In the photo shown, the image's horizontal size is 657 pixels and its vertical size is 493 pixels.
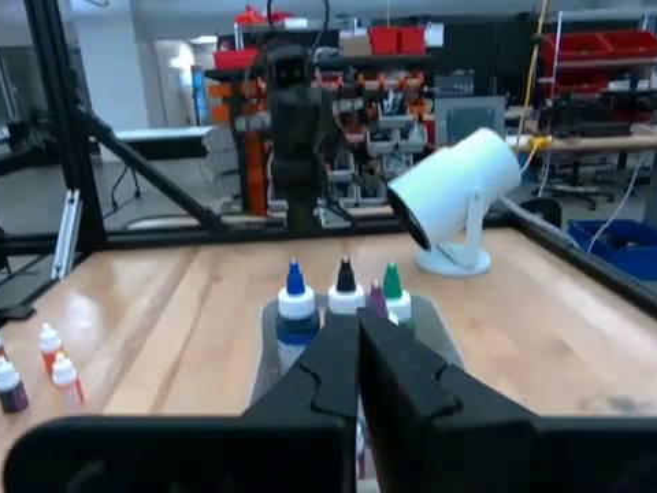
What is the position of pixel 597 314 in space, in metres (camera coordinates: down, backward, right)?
(0.073, -0.488, 0.291)

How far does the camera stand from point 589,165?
3.784m

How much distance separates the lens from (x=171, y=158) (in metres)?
3.522

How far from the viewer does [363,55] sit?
2.184 m

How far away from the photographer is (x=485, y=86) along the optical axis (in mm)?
3800

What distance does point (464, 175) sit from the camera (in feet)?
1.828

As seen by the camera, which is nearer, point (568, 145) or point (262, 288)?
point (262, 288)

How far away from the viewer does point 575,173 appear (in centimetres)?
364.9

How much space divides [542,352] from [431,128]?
207.2cm

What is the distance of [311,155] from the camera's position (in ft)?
2.306

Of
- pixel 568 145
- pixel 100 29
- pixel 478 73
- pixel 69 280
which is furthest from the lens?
pixel 100 29

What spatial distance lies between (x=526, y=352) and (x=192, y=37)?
4719 millimetres

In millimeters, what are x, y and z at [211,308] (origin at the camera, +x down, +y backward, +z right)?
(76, -536, -143)

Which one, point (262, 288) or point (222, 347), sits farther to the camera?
point (262, 288)

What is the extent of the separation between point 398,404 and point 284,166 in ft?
2.170

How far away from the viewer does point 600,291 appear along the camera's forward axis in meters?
0.540

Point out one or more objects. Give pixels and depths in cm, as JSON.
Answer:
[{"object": "table", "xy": [557, 329], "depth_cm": 46.1}]

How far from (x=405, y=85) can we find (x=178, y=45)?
3.092 metres
